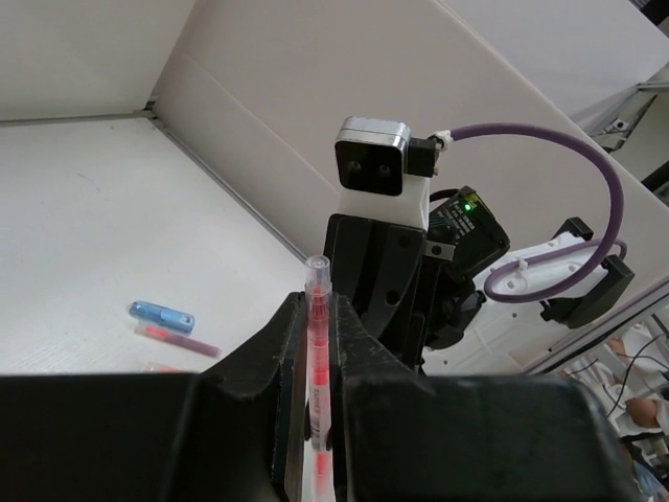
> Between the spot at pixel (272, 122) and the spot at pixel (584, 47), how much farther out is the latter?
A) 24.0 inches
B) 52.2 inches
A
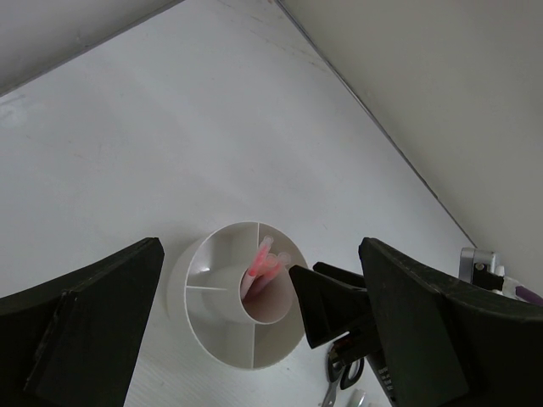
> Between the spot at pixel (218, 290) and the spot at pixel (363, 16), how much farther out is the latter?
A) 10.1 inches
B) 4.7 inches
A
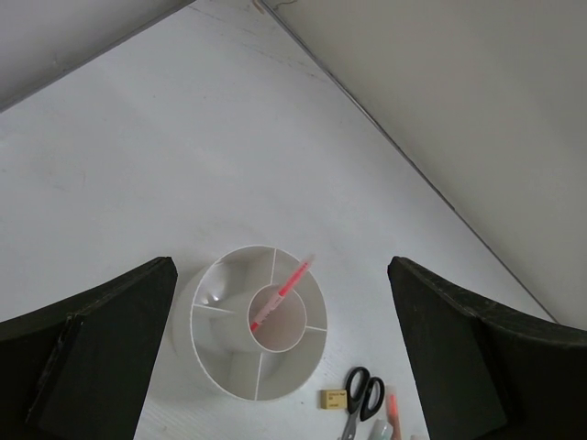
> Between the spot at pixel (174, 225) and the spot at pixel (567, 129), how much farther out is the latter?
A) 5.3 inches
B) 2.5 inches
A
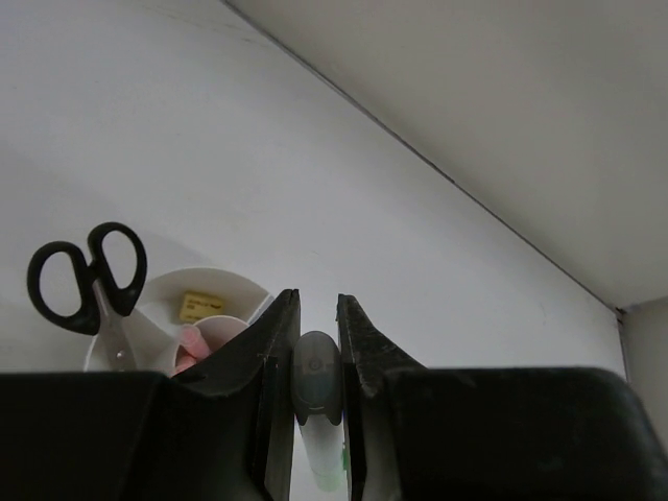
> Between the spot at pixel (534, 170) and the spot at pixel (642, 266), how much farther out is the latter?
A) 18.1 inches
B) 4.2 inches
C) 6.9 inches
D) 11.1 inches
B
